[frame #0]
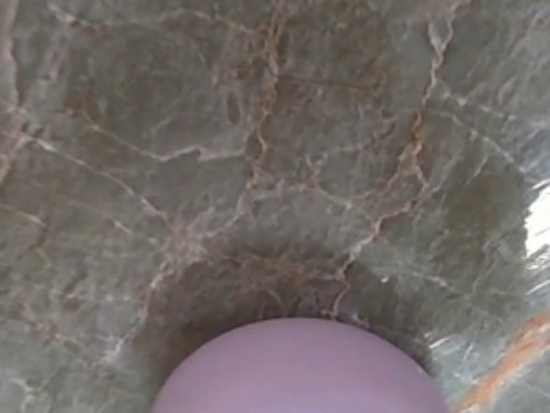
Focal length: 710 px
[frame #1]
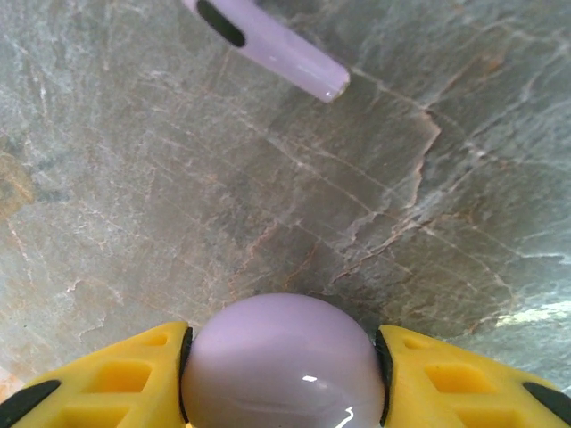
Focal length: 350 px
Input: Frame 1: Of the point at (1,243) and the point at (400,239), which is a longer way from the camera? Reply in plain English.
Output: The point at (1,243), it's more distant.
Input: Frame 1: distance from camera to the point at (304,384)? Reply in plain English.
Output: Close to 7.1 cm.
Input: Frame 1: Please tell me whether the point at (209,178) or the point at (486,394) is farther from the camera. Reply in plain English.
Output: That's the point at (209,178).
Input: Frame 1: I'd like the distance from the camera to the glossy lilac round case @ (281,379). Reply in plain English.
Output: Roughly 7.1 cm.
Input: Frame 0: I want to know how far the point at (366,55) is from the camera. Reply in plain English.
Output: About 9.9 cm.
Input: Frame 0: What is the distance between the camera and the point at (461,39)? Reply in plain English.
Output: It's about 9.8 cm away.
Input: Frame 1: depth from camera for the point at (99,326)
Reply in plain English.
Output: Roughly 18.2 cm.
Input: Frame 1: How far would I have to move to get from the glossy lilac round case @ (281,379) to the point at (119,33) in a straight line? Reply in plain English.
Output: Roughly 7.7 cm in a straight line.
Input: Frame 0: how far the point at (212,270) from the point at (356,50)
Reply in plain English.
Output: roughly 3.9 cm
